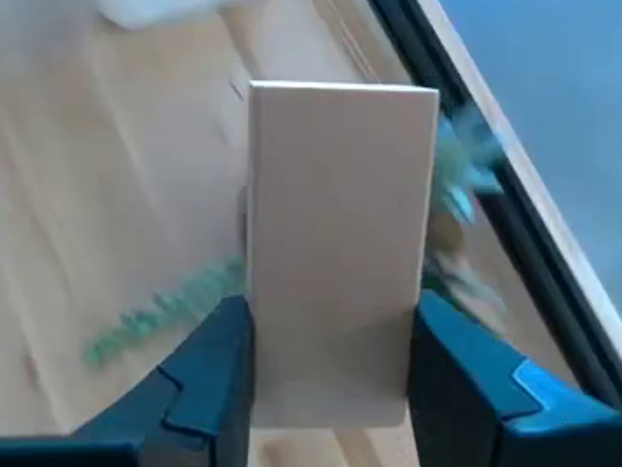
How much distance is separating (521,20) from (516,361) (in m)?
1.57

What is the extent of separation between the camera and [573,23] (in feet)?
4.87

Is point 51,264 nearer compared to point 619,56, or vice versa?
point 51,264

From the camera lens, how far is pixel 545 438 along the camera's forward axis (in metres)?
0.06

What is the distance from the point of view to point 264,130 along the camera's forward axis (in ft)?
0.31

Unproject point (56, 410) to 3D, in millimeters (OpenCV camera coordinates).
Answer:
(-139, 97, 301)

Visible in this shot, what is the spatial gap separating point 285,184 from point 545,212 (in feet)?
0.99

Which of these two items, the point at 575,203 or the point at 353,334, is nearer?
the point at 353,334

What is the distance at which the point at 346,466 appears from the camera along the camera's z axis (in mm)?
320

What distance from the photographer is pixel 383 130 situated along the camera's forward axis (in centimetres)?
9.4

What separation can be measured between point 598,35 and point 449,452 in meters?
1.67

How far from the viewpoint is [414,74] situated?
0.38 meters

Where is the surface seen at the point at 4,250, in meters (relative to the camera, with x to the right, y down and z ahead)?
(-0.177, 0.010, 0.314)

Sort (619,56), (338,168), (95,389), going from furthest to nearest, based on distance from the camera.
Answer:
(619,56) → (95,389) → (338,168)

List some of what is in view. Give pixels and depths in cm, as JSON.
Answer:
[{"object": "tan block", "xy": [339, 247], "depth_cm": 9.9}]

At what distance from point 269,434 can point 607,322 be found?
20.9 centimetres

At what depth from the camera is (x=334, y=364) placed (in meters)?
0.10

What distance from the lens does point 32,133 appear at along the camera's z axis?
33.1 centimetres
